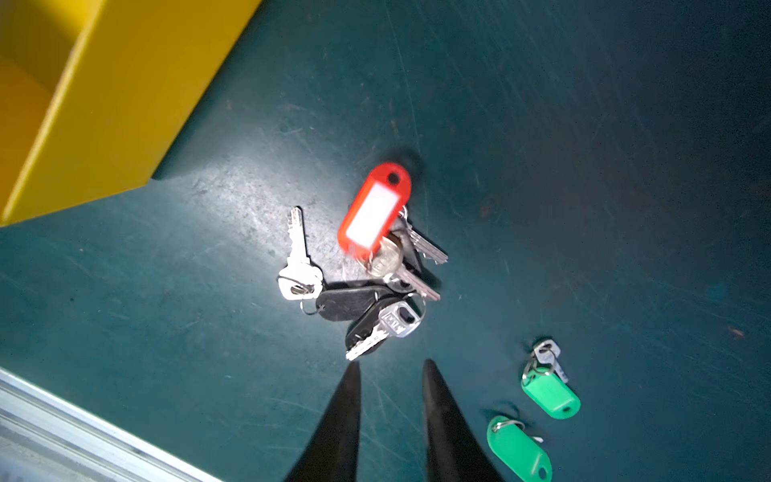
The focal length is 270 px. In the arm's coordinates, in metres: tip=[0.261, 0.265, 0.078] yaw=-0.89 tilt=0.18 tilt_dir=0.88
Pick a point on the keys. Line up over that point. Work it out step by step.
Keys: at (372, 267)
Going straight down, the gripper lands at: (389, 289)
Offset right in the image ≈ -0.009 m
Offset up in the image ≈ 0.015 m
Image right, in the arm's axes = (cos(yaw), sin(yaw)) = (cos(-0.89), sin(-0.89)) = (0.629, -0.777)
Image up, in the arm's axes = (-sin(yaw), cos(yaw)) = (0.777, 0.629)
Move = offset right × image right + offset up × image up = -0.009 × (0.629, -0.777) + 0.015 × (0.777, 0.629) = (0.006, 0.016) m
New position = tip + move = (0.261, 0.265) + (0.006, 0.016) = (0.267, 0.281) m
Distance to move = √(0.006² + 0.016²) = 0.017 m
Lined up to begin with (within 0.02 m)? 0.017 < 0.02, so yes
